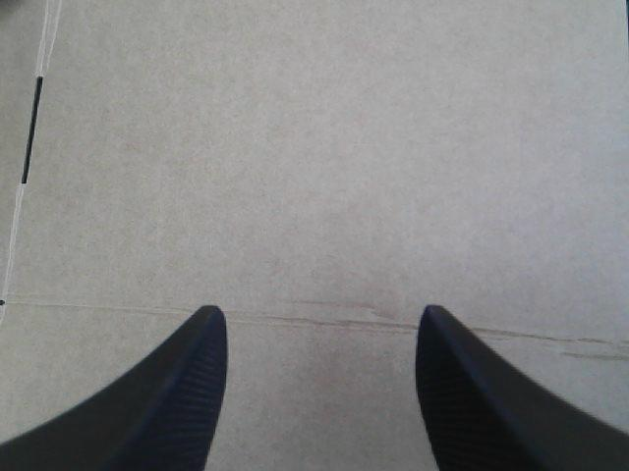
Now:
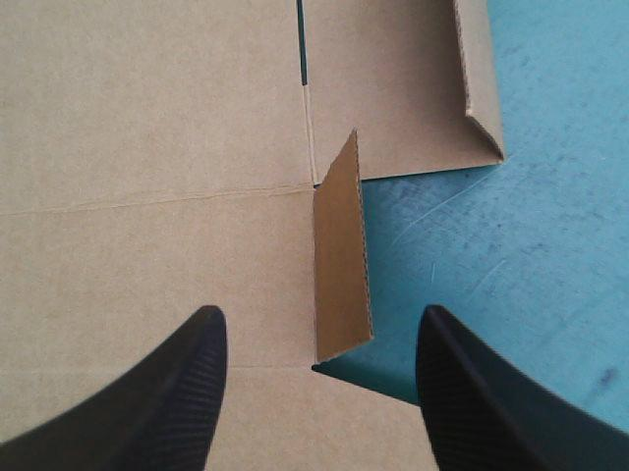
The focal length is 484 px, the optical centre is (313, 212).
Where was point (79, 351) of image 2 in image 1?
out of view
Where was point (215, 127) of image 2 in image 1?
[456, 215]
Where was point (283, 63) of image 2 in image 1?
[594, 113]
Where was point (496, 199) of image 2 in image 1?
out of view
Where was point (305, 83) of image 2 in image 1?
out of view
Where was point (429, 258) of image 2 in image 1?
out of view
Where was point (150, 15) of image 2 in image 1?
[352, 27]
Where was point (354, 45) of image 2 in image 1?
out of view
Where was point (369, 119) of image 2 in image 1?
out of view
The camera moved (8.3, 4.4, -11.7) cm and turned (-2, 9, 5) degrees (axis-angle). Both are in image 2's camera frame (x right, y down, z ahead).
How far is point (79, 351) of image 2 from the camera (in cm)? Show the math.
In image 1: out of view, so can't triangulate
Depth by eye ≈ 29.6 cm
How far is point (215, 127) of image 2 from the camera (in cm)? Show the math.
In image 1: (456, 215)
Lens distortion: small
Without the rotation = (456, 215) rotated by (2, -9, -5) degrees = (376, 189)
Shift in x = 376 - 215 = 161 px
Pixels from centre = 376 - 313 = 63 px
Depth = (focal length * move right - pixels from centre * move ahead) / shift = (484 * 8.3 - 63 * (-11.7)) / 161 = (4017.2 - (-737.1)) / 161 = 4754.3 / 161 = 29.5 cm
